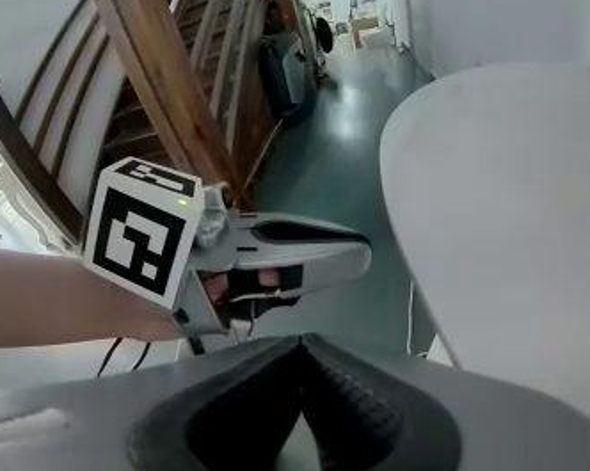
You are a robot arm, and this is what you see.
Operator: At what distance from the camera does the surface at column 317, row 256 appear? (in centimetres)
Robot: 18 cm.
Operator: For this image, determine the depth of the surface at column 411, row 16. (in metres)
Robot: 2.50 m.
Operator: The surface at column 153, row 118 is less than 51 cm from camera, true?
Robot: No.
